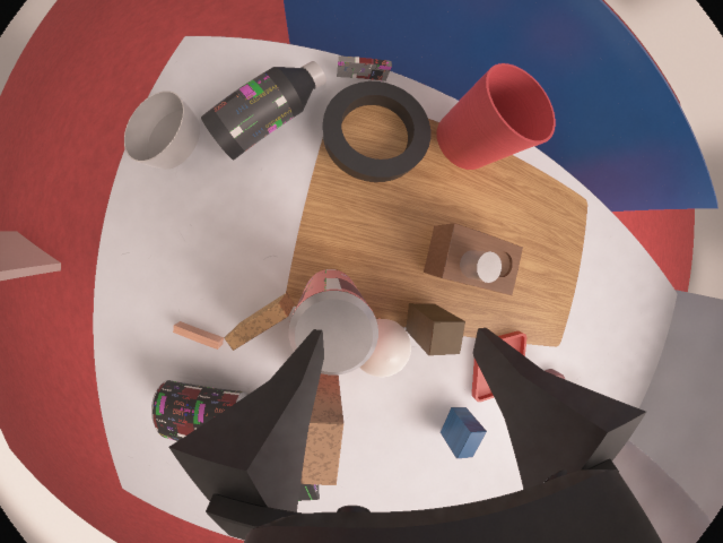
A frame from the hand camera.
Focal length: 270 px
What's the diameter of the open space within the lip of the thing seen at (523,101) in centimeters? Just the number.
7.6
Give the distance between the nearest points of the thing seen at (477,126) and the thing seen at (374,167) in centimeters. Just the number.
1.7
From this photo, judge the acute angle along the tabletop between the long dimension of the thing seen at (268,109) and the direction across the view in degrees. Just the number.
36
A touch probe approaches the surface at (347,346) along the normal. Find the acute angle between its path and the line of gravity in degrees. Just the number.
0
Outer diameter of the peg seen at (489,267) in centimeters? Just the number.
2.7
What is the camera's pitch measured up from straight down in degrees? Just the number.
10
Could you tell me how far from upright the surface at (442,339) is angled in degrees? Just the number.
90
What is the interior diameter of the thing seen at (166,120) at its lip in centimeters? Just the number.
8.1
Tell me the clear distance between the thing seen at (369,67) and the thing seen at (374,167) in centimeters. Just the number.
1.9
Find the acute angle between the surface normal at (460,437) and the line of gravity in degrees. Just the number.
89
